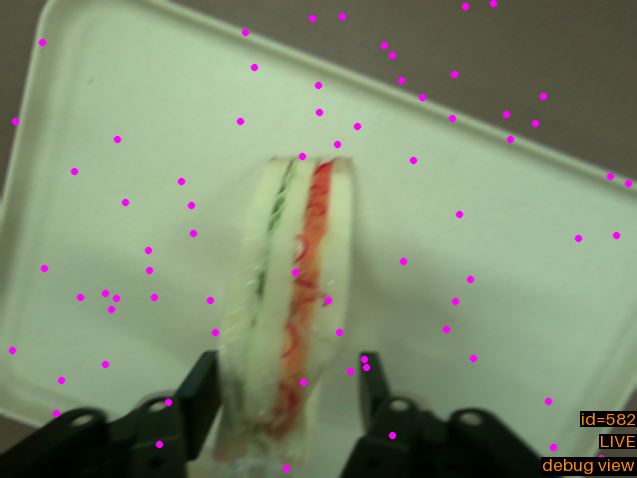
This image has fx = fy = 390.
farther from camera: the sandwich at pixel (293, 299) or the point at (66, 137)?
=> the point at (66, 137)
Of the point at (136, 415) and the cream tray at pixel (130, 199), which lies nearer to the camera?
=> the point at (136, 415)
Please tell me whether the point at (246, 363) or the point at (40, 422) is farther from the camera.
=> the point at (40, 422)
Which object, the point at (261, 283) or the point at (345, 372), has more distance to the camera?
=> the point at (345, 372)
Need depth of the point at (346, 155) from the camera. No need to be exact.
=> 9 in
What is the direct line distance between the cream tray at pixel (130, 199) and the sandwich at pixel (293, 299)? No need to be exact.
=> 5 in
